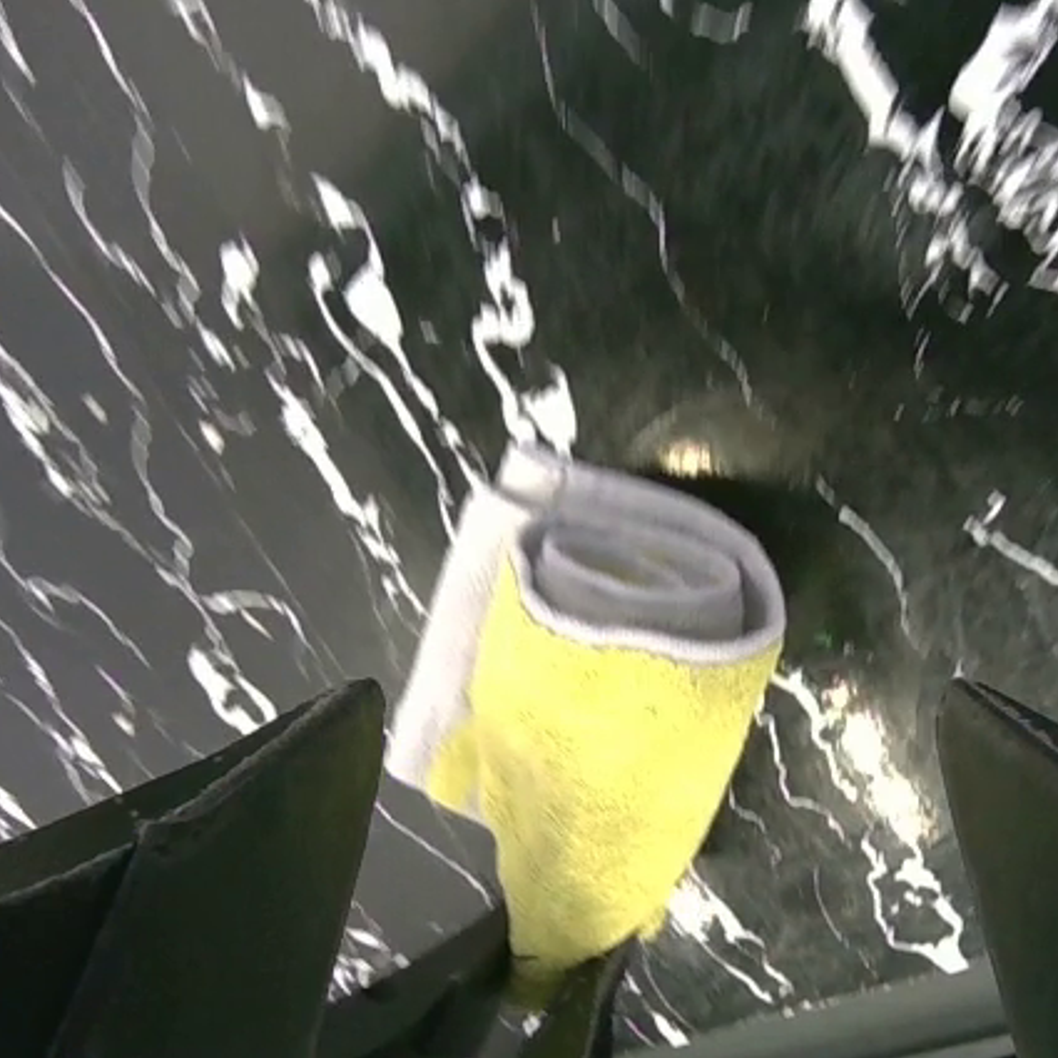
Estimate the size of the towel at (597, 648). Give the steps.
Actual size ≈ 12.2 cm
Edge pixels: (508, 906), (654, 485)
Size in pixels = √((654 − 508)² + (906 − 485)²) = 446 px
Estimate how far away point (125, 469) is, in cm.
33.2
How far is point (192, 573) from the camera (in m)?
0.338
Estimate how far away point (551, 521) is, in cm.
26.9
